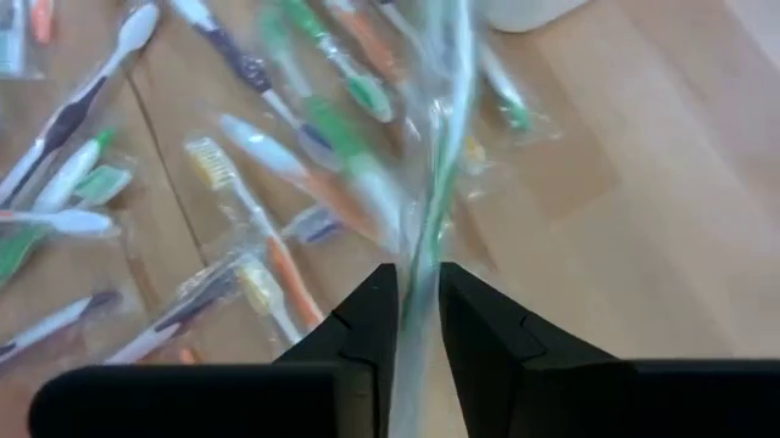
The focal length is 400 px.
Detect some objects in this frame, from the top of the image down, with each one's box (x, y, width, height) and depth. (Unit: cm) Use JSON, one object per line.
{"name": "purple toothbrush", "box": [171, 0, 169, 172], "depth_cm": 23.2}
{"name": "orange toothbrush", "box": [325, 0, 78, 84], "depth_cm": 21.5}
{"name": "purple toothbrush", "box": [0, 4, 160, 203], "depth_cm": 24.2}
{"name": "orange toothbrush", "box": [218, 113, 168, 132], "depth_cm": 21.3}
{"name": "orange toothbrush", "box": [185, 137, 139, 191], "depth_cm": 22.7}
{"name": "purple toothbrush", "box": [104, 270, 131, 95], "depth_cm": 21.7}

